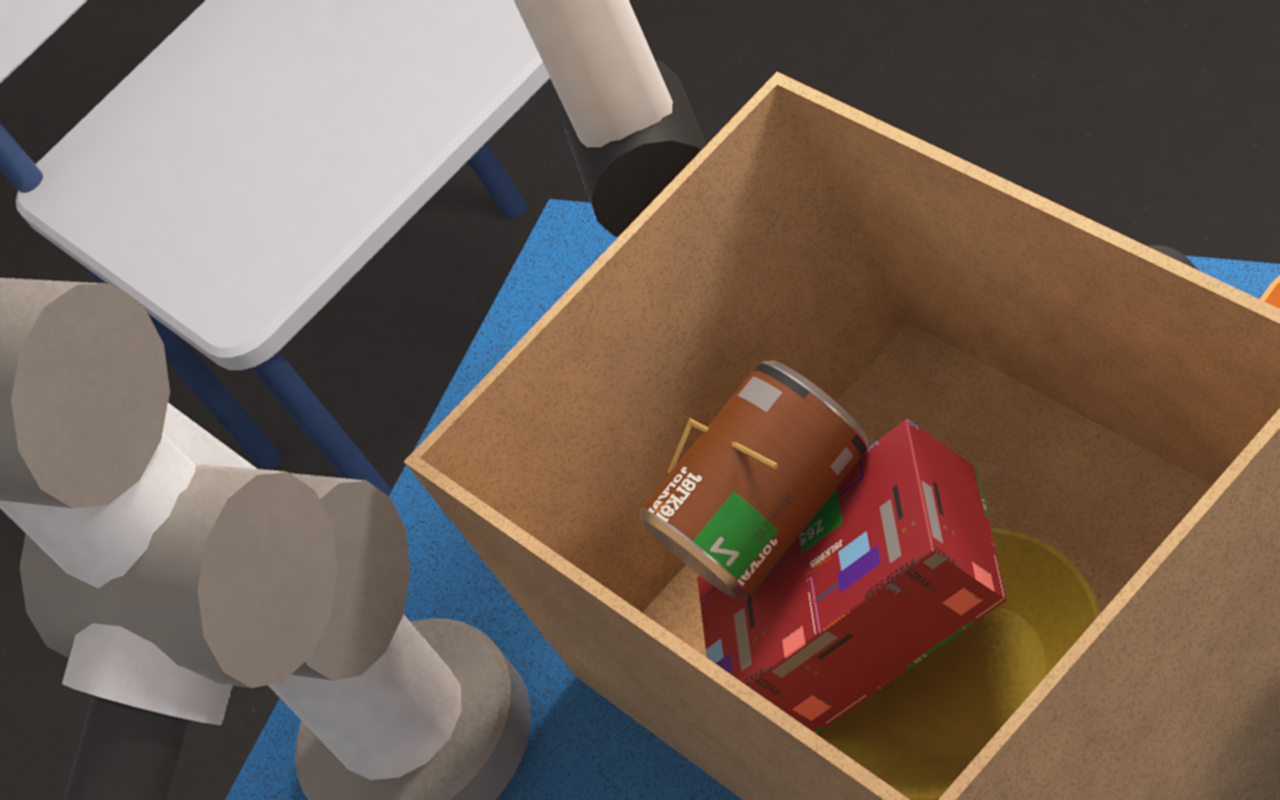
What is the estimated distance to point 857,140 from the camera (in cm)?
156.0

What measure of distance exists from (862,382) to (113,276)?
1.053 metres

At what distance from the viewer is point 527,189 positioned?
10.262 feet

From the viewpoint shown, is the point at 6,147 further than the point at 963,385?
Yes

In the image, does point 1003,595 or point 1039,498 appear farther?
point 1039,498

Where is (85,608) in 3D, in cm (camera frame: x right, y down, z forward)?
(-27.3, 10.3, 141.6)

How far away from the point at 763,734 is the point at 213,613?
0.270 meters

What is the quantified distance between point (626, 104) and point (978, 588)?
346mm

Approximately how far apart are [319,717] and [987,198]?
1.535 feet

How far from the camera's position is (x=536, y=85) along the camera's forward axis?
99.43 inches

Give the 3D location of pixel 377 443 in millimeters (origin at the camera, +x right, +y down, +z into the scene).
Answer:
(-272, 45, 2986)

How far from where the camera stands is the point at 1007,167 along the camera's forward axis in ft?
9.365

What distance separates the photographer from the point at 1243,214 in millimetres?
2694

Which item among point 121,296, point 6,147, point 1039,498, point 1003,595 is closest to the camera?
point 121,296

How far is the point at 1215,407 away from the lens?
1482 mm

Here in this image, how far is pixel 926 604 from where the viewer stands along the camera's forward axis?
1.480 metres

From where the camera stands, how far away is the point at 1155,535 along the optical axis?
1.569 m

